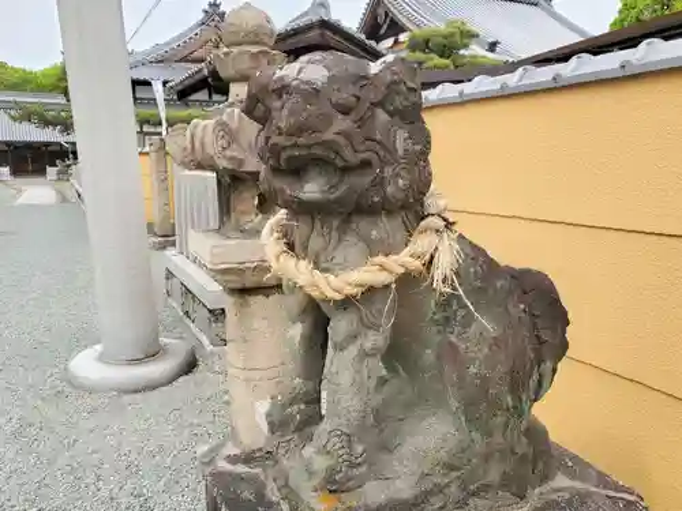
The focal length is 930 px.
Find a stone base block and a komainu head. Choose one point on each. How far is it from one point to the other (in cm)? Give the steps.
Stone base block: pixel (132, 371), depth ≈ 391.2 cm
Komainu head: pixel (341, 134), depth ≈ 188.5 cm
Difference across the image ≈ 114.8 cm
Depth difference = 391.2 - 188.5 = 202.7 cm
Straight-line distance = sqrt(difference across the image^2 + depth difference^2) = sqrt(114.8^2 + 202.7^2) = 233.0 cm
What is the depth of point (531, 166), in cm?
275.5
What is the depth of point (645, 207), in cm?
243.0
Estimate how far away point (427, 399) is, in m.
2.073
